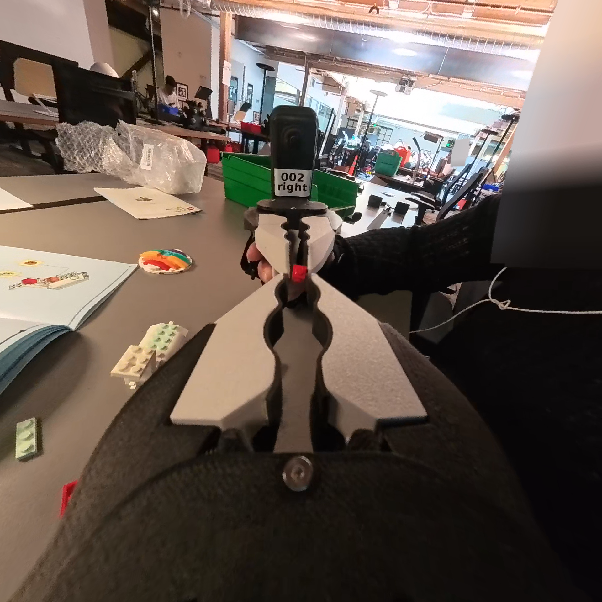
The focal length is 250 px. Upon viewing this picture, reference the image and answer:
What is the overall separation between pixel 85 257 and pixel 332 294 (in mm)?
352

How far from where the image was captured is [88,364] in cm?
20.0

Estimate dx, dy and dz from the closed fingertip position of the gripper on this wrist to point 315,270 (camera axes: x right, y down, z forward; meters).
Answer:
(0.009, -0.005, 0.012)

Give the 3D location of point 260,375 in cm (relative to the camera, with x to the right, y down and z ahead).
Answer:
(-1.2, 2.2, 7.5)

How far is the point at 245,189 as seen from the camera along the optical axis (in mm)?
605

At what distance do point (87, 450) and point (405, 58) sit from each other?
6.47m

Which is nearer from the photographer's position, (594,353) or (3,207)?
(594,353)

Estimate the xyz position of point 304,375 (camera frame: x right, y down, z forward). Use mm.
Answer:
(3, 70, 238)

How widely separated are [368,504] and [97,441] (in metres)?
0.19

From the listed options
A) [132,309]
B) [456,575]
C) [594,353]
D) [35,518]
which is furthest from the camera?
[132,309]

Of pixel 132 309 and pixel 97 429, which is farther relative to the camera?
pixel 132 309

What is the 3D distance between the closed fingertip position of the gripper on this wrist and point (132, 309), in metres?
0.20

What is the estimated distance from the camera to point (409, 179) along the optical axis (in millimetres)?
3980

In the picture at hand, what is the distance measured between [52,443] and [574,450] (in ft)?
1.01

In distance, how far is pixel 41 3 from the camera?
4374mm

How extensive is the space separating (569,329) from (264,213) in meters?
0.26

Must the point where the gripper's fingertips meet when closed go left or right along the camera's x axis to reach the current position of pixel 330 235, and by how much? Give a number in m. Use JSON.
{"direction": "right", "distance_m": 0.023}

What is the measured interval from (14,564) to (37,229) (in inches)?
15.41

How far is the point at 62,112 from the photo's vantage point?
1481 millimetres

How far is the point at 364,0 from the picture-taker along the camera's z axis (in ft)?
13.62

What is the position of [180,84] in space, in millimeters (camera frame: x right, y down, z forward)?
(-2173, -3907, 4552)

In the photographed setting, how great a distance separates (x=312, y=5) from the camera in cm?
442.9

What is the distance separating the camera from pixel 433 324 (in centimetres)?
100.7

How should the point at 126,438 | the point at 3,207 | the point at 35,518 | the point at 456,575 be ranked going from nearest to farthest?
the point at 456,575 < the point at 126,438 < the point at 35,518 < the point at 3,207

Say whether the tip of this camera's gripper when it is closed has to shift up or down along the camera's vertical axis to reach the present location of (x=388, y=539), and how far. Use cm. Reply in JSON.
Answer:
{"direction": "down", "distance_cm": 5.5}

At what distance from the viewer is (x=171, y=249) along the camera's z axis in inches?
14.96

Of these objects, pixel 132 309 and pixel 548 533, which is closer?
pixel 548 533
